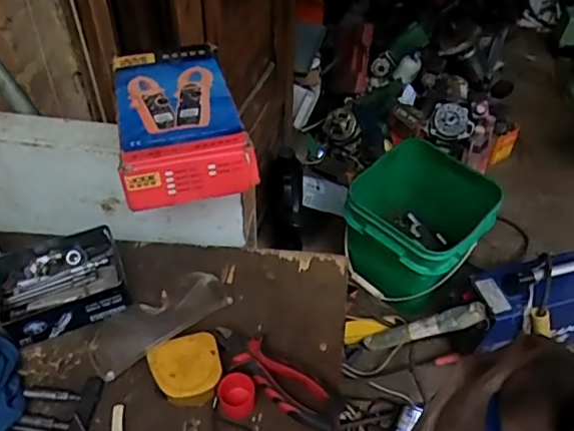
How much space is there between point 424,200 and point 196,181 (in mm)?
795

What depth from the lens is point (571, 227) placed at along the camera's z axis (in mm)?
1259

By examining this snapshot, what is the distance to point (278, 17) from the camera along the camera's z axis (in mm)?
1037

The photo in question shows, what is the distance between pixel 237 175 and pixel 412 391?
2.735ft

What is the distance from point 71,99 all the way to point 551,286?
917 millimetres

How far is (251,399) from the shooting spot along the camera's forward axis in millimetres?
537

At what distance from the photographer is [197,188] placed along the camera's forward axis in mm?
538

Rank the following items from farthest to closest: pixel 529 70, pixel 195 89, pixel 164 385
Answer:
pixel 529 70
pixel 195 89
pixel 164 385

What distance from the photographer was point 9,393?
20.28 inches

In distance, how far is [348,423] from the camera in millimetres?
1202

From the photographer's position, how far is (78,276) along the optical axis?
0.576m

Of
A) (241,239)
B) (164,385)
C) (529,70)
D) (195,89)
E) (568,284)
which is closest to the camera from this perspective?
(164,385)

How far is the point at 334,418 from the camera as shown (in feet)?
1.726

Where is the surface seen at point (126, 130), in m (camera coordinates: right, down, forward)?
(-0.155, -0.082, 0.539)

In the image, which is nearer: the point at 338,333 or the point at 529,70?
the point at 338,333

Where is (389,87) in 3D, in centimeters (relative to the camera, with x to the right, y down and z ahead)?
(22.6, -28.3, 123.2)

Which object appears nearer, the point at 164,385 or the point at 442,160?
the point at 164,385

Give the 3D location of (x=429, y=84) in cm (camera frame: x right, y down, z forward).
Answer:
(30.5, -28.1, 119.6)

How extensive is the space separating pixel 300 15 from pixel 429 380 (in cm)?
80.3

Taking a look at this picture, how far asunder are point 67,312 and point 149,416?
13.4 centimetres

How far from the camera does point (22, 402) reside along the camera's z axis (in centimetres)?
51.7

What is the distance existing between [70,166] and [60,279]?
125 millimetres

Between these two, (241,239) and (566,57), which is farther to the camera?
(566,57)
